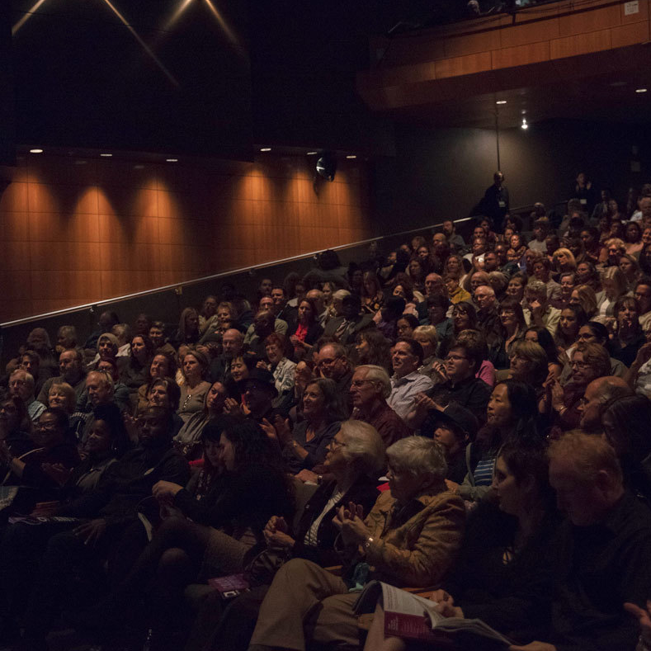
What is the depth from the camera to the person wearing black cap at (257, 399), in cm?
467.2
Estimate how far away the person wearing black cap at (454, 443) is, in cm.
381.2
